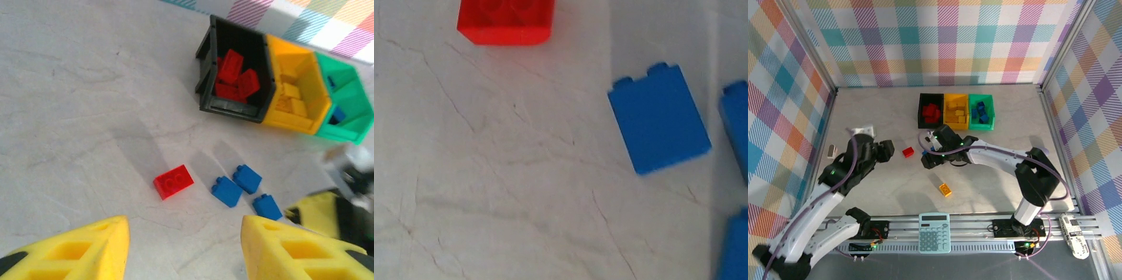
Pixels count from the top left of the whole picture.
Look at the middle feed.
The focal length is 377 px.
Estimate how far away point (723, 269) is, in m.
0.144
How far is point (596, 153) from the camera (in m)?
0.179
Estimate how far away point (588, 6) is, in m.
0.186
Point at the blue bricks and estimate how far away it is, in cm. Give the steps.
Location: (657, 117)
Opposite edges: (643, 77), (675, 164)
Span in pixels = √((675 − 643)² + (164 − 77)²) = 93 px
Actual span ≈ 3.9 cm
Distance from the camera = focal length × actual span / span in pixels = 377 × 3.9 / 93 = 15.8 cm
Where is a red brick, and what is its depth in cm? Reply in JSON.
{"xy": [509, 4], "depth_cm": 17.5}
